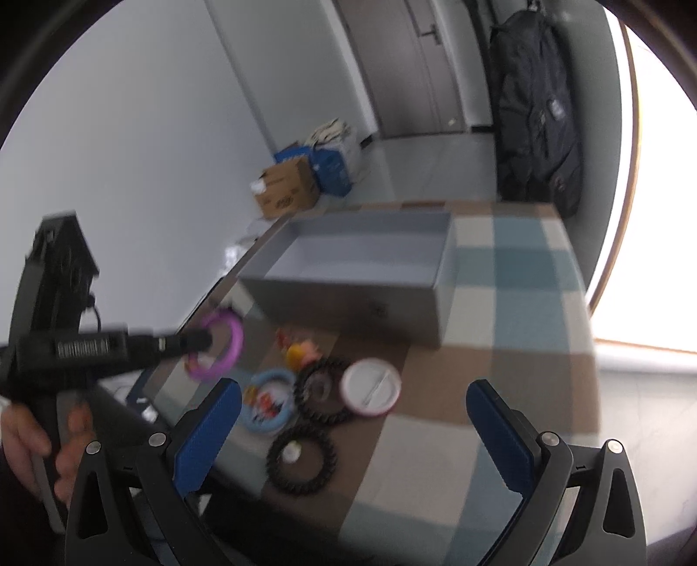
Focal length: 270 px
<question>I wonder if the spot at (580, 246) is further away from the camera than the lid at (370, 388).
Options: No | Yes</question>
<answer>Yes</answer>
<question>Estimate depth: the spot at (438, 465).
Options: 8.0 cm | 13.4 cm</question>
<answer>13.4 cm</answer>
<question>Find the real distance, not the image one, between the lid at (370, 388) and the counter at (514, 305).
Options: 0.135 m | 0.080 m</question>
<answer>0.135 m</answer>
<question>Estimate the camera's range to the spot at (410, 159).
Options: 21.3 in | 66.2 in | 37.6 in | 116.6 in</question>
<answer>66.2 in</answer>
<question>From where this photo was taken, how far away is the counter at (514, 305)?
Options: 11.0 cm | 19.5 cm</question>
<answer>19.5 cm</answer>
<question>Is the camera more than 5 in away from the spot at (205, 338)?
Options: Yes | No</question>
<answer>Yes</answer>
